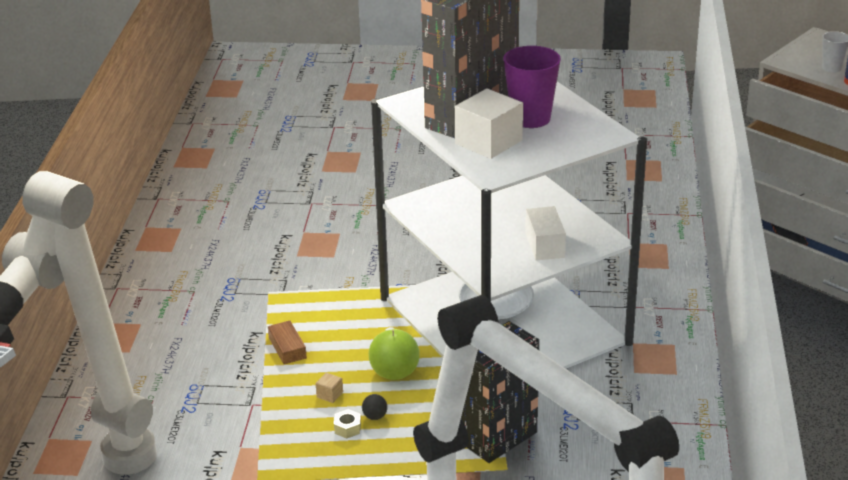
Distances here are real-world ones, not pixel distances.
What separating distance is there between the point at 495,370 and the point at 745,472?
44.4cm

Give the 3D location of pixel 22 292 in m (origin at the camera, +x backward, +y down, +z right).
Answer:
(-1.931, 0.068, -0.522)

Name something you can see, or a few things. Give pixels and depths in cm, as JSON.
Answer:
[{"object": "block", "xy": [287, 342], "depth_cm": 240.9}, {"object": "ball", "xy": [374, 407], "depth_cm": 225.7}]

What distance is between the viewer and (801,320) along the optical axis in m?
4.02

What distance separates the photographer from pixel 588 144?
2207 mm

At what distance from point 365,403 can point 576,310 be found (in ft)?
1.43

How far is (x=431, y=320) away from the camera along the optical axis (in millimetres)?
2482

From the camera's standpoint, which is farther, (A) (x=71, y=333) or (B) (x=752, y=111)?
(B) (x=752, y=111)

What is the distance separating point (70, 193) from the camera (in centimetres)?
189.3

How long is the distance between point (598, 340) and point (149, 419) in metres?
0.74

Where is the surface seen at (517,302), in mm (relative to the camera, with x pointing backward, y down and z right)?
(-2510, 106, 158)

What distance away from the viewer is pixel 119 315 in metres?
2.53

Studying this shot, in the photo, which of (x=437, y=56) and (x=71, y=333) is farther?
(x=71, y=333)

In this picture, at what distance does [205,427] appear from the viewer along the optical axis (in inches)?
89.68

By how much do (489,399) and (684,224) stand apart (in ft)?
2.48

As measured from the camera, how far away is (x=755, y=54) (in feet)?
17.20

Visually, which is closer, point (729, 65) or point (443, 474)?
point (443, 474)

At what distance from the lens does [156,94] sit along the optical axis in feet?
9.70
